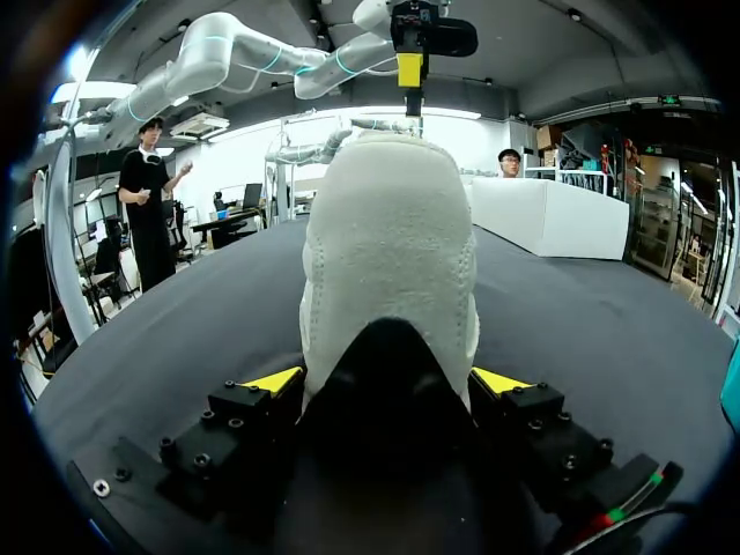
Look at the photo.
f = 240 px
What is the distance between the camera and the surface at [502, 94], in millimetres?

Close to 3441 mm.

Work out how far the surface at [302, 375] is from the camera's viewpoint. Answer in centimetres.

Maybe 10.2 cm.

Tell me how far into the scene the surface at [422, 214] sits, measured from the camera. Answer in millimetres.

78 mm.

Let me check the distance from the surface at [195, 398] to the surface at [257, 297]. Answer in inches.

~5.8 in

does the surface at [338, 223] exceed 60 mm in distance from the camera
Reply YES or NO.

YES

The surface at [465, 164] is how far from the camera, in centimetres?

About 418.4 cm from the camera.

